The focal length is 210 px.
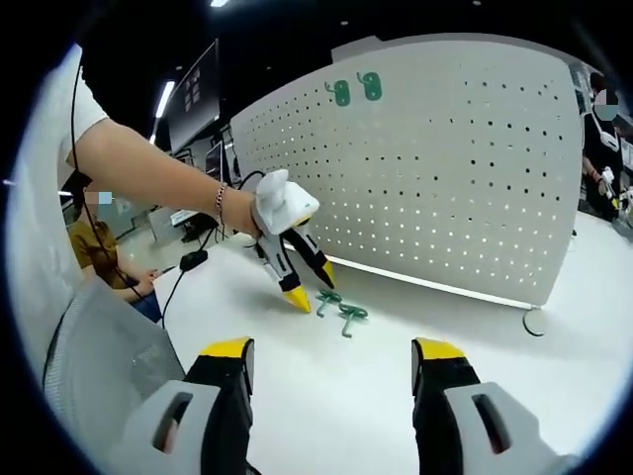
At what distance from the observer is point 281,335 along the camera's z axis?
0.28 m

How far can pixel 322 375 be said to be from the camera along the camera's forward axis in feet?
0.69

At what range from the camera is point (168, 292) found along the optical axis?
1.331 ft

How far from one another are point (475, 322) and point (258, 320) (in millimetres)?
332

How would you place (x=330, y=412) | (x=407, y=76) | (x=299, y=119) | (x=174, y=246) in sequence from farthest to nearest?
(x=174, y=246), (x=299, y=119), (x=407, y=76), (x=330, y=412)

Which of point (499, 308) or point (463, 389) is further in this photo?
point (499, 308)

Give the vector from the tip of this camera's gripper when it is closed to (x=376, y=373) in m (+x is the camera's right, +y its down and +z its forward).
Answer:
(0.043, 0.094, 0.075)

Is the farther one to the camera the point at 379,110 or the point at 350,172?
the point at 350,172

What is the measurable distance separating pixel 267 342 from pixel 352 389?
138mm

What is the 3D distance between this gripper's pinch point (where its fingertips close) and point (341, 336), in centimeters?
15.3

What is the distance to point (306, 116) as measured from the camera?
12.62 inches

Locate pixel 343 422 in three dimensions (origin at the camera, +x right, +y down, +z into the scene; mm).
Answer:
(15, 180, 154)

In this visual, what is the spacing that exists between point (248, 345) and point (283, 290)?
0.665 feet

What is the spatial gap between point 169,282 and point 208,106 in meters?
0.61

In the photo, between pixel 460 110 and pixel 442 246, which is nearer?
pixel 460 110

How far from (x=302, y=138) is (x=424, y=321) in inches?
14.46

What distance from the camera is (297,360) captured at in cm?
23.5

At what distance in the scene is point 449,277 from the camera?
0.29m

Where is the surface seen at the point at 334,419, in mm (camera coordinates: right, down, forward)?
(6, 179, 158)

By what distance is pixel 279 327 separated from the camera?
0.29 m

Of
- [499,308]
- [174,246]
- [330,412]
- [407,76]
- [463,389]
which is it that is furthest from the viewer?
[174,246]

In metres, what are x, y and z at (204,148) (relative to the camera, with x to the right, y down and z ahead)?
(-3.140, -2.387, 4.205)

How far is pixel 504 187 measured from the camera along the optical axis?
18.4cm

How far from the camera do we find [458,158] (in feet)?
0.69

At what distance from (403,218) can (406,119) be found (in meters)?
0.15

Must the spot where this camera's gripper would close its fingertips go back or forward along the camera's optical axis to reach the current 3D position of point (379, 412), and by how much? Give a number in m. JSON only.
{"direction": "forward", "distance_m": 0.030}

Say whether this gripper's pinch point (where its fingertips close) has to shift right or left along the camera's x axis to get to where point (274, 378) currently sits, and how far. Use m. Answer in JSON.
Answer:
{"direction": "left", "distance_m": 0.078}
